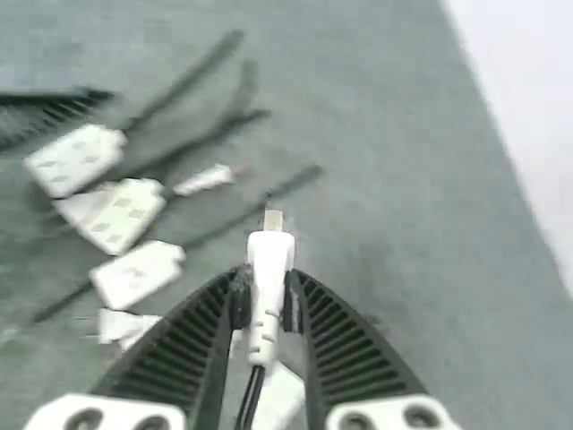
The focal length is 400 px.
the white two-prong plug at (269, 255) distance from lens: 0.13 metres.
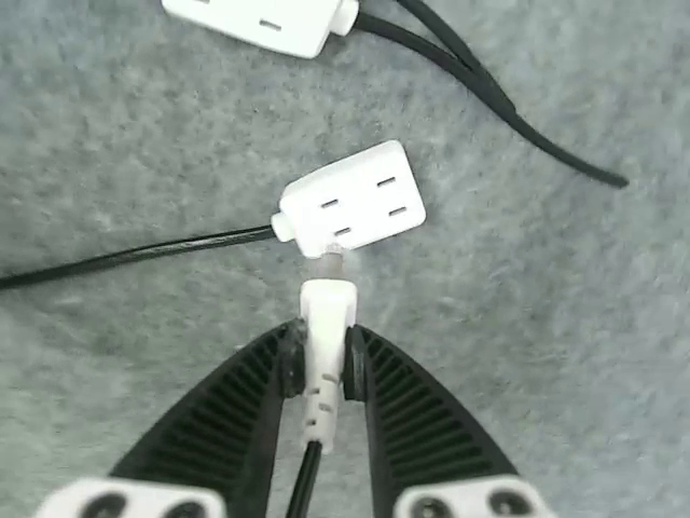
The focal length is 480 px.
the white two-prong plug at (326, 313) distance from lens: 0.12 metres.
